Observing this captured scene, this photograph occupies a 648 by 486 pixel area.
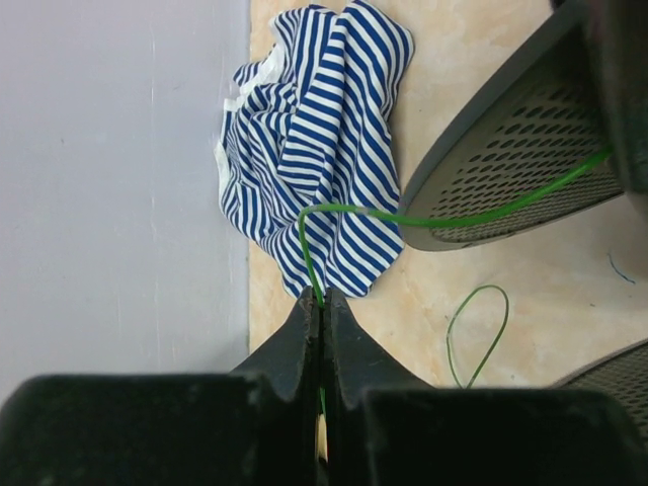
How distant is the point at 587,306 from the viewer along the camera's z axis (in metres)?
0.232

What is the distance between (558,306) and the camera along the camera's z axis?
0.243 m

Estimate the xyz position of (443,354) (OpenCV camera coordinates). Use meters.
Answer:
(0.083, 0.077, 0.301)

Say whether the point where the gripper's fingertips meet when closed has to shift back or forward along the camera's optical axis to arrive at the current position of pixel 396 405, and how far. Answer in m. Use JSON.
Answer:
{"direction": "back", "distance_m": 0.117}

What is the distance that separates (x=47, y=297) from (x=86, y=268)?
40 mm

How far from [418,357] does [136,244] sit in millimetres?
294

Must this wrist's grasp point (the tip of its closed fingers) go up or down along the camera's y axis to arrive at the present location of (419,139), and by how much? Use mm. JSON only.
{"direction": "up", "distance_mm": 91}

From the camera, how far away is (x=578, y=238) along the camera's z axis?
233 millimetres

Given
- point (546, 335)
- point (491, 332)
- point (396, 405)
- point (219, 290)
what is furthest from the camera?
point (219, 290)

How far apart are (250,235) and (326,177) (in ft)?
0.414

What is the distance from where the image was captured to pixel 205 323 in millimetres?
496

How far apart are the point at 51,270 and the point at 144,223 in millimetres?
92

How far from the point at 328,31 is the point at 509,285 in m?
0.211

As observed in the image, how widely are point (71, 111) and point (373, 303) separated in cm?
31.2

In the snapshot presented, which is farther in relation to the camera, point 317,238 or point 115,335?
point 115,335

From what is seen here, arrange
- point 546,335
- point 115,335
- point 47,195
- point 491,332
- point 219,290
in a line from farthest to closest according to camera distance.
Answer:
point 219,290, point 115,335, point 47,195, point 491,332, point 546,335

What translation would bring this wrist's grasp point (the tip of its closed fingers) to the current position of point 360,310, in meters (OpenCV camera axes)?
(0.030, 0.035, 0.207)

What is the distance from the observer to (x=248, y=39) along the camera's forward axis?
45.7 cm

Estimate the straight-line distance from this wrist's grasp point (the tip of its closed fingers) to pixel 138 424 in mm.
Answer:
119

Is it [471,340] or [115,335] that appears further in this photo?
[115,335]

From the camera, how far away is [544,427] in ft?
0.102

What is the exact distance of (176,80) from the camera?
0.438 metres

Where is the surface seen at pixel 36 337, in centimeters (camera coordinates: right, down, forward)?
(-25.9, 8.5, 39.0)

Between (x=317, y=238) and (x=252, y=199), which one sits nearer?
(x=317, y=238)

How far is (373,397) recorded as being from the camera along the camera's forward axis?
3.3cm

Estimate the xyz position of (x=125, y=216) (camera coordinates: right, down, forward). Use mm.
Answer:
(-195, -26, 426)

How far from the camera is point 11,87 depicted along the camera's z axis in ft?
1.162
